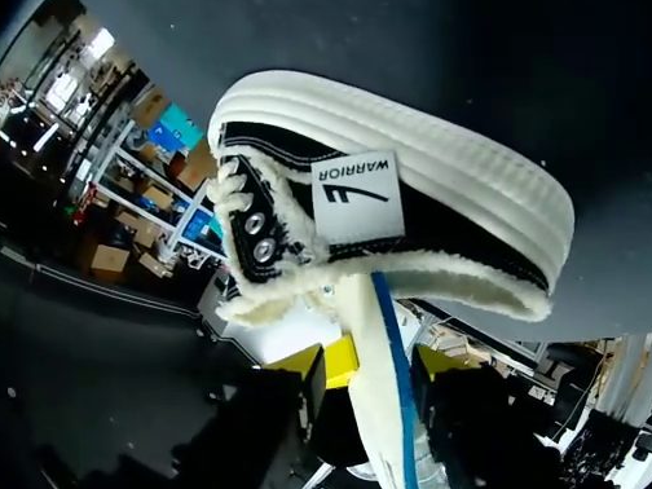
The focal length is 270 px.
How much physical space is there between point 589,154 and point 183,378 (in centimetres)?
423.2

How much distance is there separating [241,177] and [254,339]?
4118 millimetres

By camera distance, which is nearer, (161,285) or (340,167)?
(340,167)

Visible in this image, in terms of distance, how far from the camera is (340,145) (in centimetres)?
11.1

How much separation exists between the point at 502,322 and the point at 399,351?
1.275ft

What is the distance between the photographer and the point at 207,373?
3.64 meters

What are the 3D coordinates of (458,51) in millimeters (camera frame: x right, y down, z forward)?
(40, -62, 63)

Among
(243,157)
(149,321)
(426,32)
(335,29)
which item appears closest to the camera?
(426,32)

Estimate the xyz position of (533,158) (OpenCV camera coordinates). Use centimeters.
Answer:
(7.9, -3.4, 7.9)

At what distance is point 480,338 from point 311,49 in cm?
136.7

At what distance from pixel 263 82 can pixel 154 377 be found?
3.85 metres

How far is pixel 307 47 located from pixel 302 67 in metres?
0.02

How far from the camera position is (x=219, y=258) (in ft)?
11.75

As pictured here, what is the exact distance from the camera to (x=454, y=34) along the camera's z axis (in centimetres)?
5.7

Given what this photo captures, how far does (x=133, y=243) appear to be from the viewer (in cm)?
248.0

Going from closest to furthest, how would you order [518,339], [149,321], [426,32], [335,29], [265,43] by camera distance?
1. [426,32]
2. [335,29]
3. [265,43]
4. [518,339]
5. [149,321]

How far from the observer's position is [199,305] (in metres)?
4.18

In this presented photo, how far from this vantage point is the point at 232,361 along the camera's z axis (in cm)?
383.5

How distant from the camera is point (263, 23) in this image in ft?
0.33

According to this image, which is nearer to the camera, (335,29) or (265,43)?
(335,29)

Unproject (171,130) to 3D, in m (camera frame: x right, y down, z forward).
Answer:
(-0.821, -0.577, 1.155)

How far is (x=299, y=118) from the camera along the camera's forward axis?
121 mm
